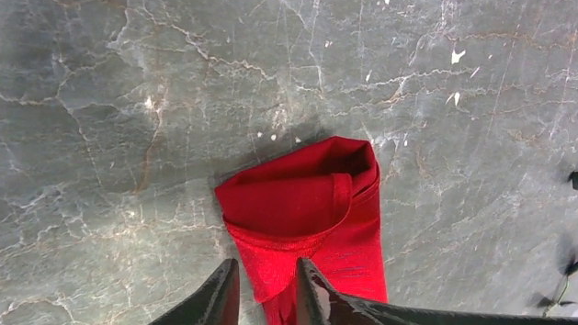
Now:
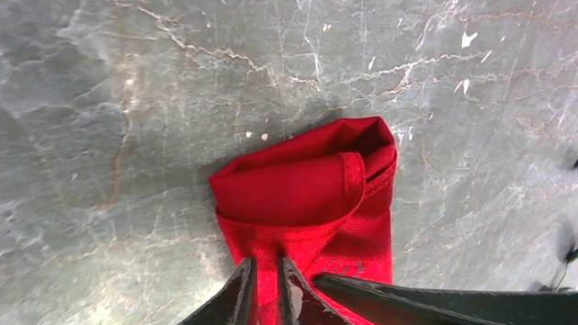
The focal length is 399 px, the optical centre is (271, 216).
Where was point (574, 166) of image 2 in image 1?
[569, 178]
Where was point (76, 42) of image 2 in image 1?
[121, 53]
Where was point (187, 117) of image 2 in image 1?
[208, 117]
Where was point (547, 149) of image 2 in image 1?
[539, 160]
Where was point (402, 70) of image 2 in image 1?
[396, 82]
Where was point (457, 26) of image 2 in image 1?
[446, 44]
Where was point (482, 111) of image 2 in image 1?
[474, 122]
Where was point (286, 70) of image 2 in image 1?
[293, 79]
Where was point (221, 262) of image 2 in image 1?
[233, 249]
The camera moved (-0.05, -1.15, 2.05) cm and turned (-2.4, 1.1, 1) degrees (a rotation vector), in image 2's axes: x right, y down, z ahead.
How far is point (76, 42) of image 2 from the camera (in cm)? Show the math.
Same point in image 1: (121, 53)
Lens distortion: small
Corrected for the turn = (121, 53) rotated by (2.4, -1.1, -1) degrees = (106, 35)
Shift in x = 106 - 76 = 30 px
Pixels from centre = 106 - 271 = -165 px
Depth = (focal length * move right - pixels from centre * move ahead) / shift = (399 * (-0.05) - (-165) * 2.05) / 30 = (-19.95 - (-338.25)) / 30 = 318.3 / 30 = 10.6 cm
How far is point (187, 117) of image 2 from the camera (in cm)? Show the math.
Same point in image 1: (208, 117)
Lens distortion: small
Corrected for the turn = (208, 117) rotated by (2.4, -1.1, -1) degrees = (197, 100)
Shift in y = 100 - 117 = -17 px
Pixels from centre = 100 - 216 = -116 px
Depth = (focal length * move down - pixels from centre * move ahead) / shift = (399 * (-1.15) - (-116) * 2.05) / (-17) = (-458.85 - (-237.8)) / (-17) = -221.05 / (-17) = 13.0 cm
